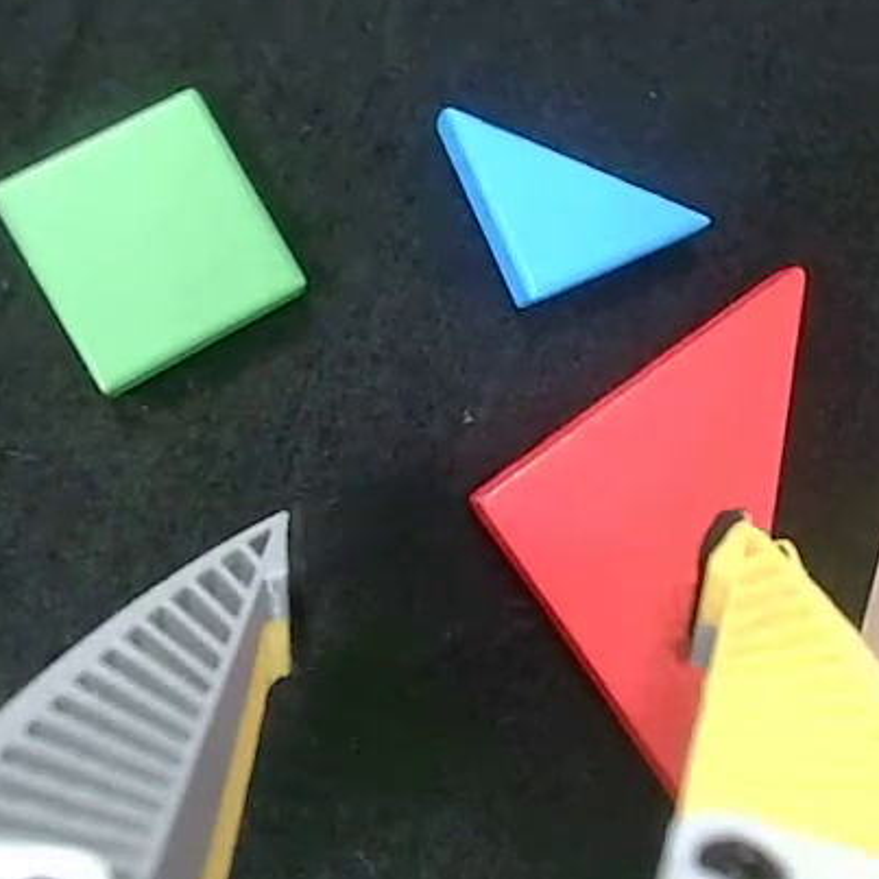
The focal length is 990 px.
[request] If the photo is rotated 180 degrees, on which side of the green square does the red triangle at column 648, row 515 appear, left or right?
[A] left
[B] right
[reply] A
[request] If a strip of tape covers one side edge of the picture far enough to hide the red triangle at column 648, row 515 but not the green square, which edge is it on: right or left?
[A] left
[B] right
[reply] B
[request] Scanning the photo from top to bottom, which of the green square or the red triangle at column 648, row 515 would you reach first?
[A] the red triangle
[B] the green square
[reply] B
